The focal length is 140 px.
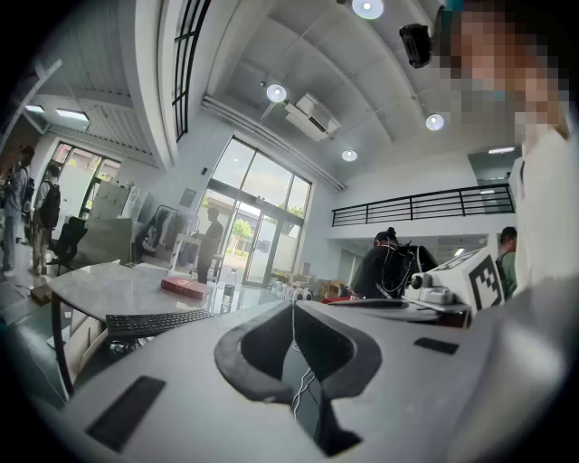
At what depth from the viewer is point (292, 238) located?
16.209ft

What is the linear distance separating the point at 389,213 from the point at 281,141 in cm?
427.9

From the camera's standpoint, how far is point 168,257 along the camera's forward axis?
2.387 m

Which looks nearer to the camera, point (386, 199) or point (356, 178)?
point (386, 199)

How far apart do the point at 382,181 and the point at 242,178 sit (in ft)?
16.077

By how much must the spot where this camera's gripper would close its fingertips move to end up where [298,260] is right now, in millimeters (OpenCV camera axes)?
(242, 936, 4573)

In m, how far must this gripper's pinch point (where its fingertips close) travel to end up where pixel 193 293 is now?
0.868

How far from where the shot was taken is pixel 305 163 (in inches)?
187.59

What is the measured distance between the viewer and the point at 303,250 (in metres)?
4.794

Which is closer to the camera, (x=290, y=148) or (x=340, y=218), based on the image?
(x=290, y=148)

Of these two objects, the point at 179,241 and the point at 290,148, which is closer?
the point at 179,241

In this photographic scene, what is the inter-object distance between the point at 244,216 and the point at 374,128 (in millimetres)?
5463

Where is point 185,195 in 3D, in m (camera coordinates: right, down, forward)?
(-2.667, -0.923, 2.839)

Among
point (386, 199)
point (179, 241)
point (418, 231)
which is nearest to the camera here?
point (179, 241)

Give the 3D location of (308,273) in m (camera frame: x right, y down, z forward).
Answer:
(0.548, 1.389, 4.485)

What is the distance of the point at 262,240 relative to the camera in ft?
14.142

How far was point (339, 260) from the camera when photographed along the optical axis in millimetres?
5919

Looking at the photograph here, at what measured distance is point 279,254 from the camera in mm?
4573

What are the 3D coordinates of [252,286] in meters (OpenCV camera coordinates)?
(-1.209, 1.669, 3.987)

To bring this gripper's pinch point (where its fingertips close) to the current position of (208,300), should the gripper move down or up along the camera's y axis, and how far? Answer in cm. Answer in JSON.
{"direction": "down", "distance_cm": 36.6}

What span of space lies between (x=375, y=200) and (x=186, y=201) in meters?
5.838

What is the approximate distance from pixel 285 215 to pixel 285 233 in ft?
2.124

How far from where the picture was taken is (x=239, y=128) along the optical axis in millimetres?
3652

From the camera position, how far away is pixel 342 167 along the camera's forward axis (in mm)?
5837

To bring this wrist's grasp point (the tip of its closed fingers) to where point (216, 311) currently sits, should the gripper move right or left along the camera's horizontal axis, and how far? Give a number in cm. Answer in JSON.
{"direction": "left", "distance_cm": 40.9}

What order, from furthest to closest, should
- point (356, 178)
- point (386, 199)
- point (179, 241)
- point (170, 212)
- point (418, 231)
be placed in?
point (356, 178) > point (386, 199) > point (418, 231) > point (170, 212) > point (179, 241)

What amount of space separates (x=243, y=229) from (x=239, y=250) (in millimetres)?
639
